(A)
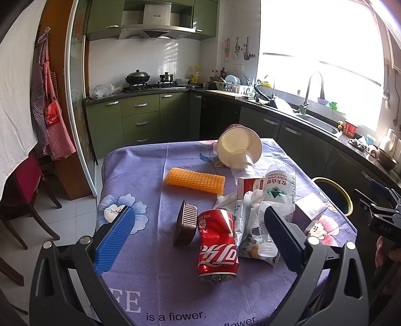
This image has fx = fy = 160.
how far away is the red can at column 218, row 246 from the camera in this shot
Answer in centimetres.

Looks like 18.9 centimeters.

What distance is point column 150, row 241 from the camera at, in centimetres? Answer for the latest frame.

Depth: 25.0 centimeters.

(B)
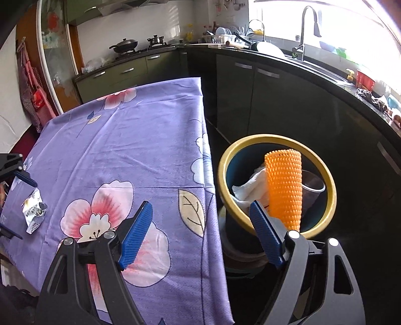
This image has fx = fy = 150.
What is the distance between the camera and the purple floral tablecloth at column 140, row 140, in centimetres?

Close to 25.4 centimeters.

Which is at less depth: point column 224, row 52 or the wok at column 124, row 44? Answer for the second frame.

Point column 224, row 52.

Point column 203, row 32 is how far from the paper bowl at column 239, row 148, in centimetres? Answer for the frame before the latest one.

I get 214.0 centimeters.

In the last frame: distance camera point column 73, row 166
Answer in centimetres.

Somewhere near 22.4 centimeters.

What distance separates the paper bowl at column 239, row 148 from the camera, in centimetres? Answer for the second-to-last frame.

About 45.6 centimeters from the camera.

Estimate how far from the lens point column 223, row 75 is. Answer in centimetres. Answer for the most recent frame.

That's 90.9 centimeters.

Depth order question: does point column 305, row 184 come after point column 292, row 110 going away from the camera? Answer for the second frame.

No

